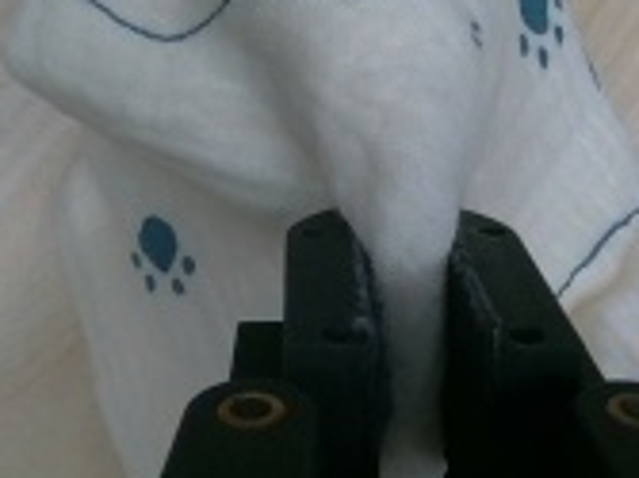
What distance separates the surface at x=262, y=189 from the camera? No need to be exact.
12 centimeters
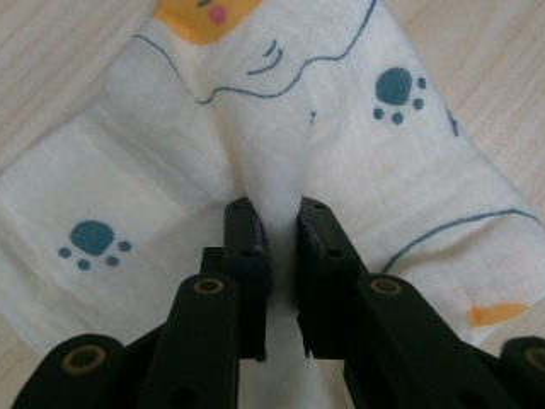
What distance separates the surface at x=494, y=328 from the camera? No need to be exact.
10 centimeters
